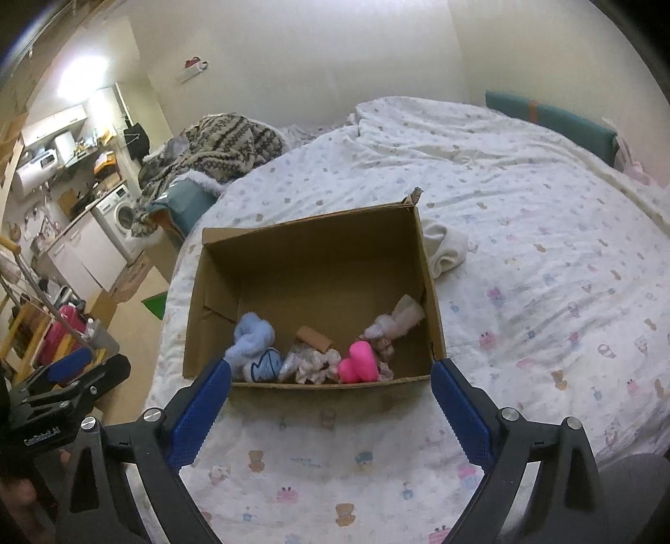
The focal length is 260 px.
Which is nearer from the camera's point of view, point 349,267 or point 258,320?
point 258,320

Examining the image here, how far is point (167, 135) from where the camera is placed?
95.78 inches

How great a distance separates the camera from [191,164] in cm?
65.2

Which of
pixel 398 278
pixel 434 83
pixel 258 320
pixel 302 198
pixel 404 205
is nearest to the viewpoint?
pixel 404 205

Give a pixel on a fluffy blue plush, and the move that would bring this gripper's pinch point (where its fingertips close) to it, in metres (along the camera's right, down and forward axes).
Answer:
[251, 335], offset (-0.095, 0.016, 0.157)

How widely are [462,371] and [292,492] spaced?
24.1cm

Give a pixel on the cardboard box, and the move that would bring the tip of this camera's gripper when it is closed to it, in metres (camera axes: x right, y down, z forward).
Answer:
(310, 239), offset (-0.030, -0.101, 0.194)

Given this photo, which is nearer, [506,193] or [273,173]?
[506,193]

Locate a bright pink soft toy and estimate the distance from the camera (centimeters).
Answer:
(358, 362), 25.0 centimeters

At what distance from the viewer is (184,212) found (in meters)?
0.58

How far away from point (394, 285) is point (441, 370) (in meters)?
0.25

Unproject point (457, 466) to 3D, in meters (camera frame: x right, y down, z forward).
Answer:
(0.121, 0.171, 0.185)

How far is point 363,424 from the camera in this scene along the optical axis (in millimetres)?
255

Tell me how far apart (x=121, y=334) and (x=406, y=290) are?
1950 mm

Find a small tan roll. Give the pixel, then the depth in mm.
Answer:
(314, 337), 337 mm

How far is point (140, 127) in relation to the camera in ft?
6.62

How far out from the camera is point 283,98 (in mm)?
1274

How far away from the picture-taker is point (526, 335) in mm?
262

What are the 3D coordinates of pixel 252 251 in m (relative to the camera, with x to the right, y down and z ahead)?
(-0.111, -0.053, 0.343)

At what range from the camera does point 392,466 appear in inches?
8.24

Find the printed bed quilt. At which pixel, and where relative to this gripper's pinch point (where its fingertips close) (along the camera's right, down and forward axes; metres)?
(545, 234), offset (0.396, -0.140, 0.225)

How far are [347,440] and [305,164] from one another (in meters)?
0.90
